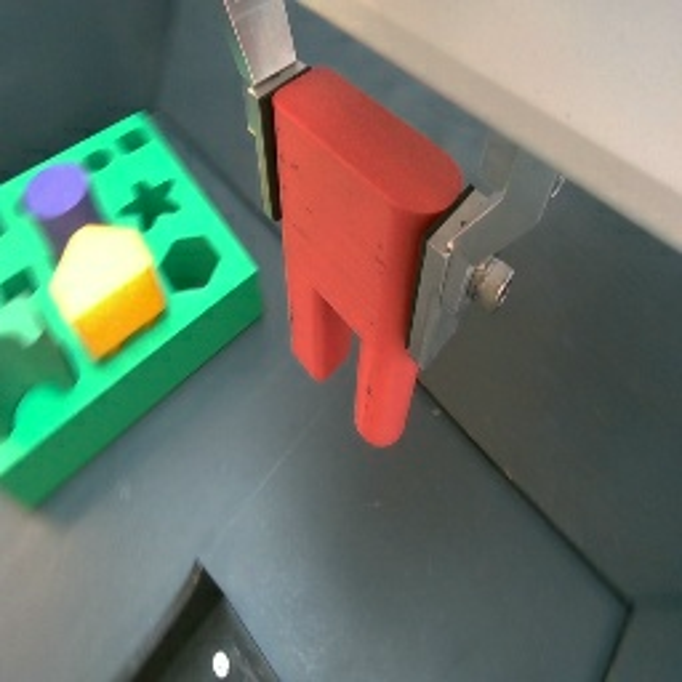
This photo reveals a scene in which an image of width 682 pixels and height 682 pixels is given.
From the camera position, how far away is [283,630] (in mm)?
295

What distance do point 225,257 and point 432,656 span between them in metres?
0.292

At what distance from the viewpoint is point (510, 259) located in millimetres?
332

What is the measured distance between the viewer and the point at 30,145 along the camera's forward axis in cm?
46.0

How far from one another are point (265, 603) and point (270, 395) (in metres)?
0.129

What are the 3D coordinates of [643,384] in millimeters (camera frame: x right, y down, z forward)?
(219, 23, 290)

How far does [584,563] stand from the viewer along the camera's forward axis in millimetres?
321

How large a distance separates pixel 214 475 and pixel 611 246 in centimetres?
33.0

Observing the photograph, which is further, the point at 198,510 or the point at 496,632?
the point at 198,510

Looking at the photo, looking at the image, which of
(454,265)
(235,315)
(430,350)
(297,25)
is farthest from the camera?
(297,25)

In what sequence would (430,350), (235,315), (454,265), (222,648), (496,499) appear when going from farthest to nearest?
(235,315) > (496,499) > (222,648) > (430,350) > (454,265)

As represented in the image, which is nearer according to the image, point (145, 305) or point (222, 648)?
point (222, 648)

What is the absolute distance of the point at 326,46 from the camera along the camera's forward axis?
40.5 centimetres

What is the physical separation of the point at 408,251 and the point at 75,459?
324 millimetres

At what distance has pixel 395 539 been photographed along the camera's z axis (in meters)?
0.324

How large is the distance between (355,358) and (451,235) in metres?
0.290

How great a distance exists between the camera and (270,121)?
0.139 meters

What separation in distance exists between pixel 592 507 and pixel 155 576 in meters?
0.330

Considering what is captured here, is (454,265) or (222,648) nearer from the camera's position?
(454,265)

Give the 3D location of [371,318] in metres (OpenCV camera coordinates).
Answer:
(0.013, -0.006, 0.142)

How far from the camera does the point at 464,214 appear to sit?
10.5cm

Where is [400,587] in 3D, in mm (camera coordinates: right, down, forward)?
(51, 139, 310)

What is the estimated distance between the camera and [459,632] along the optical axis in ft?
0.978
